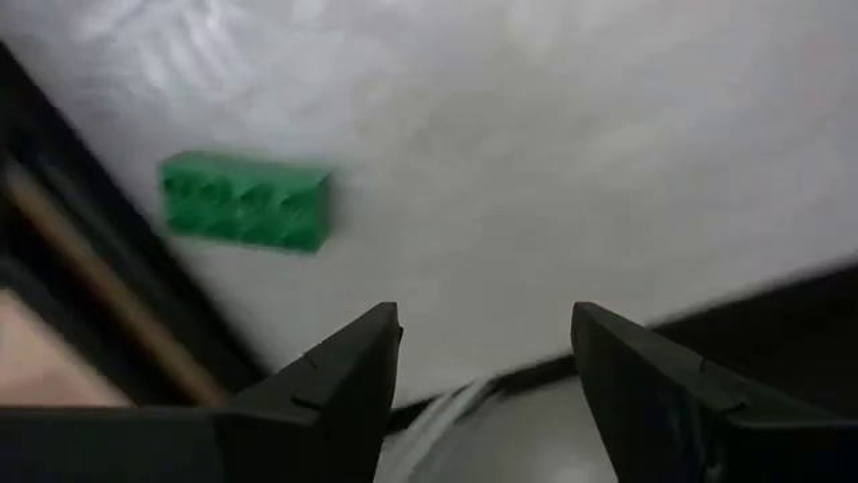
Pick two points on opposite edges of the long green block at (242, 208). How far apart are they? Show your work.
True span: about 3.6 cm
Endpoints: (238, 242), (249, 160)
Apparent span = sqrt((249 - 238)^2 + (242 - 160)^2) = 83 px
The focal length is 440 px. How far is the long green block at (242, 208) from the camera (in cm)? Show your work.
Depth = focal length * true span / apparent span = 440 * 3.6 / 83 = 19.1 cm
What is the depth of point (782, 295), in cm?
20.7
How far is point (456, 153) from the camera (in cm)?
18.4
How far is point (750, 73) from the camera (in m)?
0.164
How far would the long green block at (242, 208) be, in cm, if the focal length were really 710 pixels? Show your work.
Depth = focal length * true span / apparent span = 710 * 3.6 / 83 = 30.8 cm
